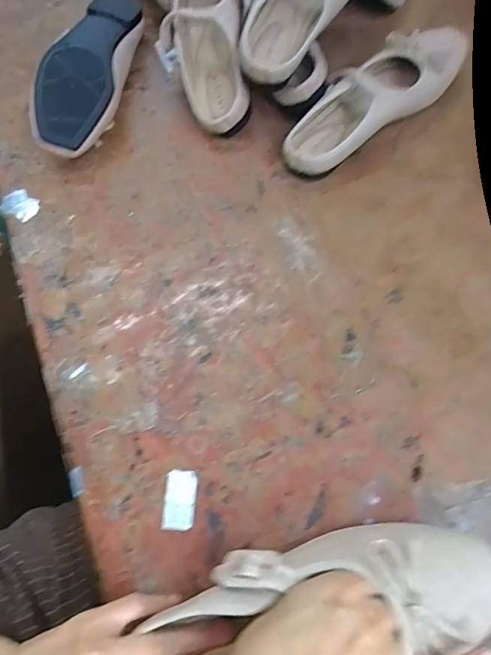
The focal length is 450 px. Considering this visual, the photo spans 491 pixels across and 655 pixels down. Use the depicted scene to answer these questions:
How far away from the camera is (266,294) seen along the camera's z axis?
407mm

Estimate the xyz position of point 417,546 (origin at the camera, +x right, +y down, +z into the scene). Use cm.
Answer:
(10.7, 13.7, 27.8)

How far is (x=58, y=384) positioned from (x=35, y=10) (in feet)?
1.745

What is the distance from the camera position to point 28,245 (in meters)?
0.438

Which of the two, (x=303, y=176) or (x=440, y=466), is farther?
(x=303, y=176)

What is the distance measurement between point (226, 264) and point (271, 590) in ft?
0.885

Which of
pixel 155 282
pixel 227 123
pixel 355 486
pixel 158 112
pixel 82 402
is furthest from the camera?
pixel 158 112

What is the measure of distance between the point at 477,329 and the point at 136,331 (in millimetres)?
298

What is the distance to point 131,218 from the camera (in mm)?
450

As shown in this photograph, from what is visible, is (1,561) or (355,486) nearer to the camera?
(355,486)

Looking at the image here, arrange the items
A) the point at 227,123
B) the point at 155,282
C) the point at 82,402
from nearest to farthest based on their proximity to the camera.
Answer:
1. the point at 82,402
2. the point at 155,282
3. the point at 227,123

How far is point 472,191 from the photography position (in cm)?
44.9

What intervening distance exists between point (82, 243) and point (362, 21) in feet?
1.468

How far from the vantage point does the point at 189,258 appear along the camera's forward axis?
16.78 inches

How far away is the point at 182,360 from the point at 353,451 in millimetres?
158

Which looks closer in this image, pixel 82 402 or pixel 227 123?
pixel 82 402

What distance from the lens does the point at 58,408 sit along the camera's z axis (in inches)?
14.48

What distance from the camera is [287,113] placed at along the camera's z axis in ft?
1.587

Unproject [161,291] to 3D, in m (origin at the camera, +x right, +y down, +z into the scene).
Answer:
(-0.078, -0.034, 0.414)

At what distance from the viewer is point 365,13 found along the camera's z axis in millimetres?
563

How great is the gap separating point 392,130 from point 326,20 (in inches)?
4.94

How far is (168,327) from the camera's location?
1.308 ft

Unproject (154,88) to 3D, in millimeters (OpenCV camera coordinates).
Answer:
(-110, -288, 535)
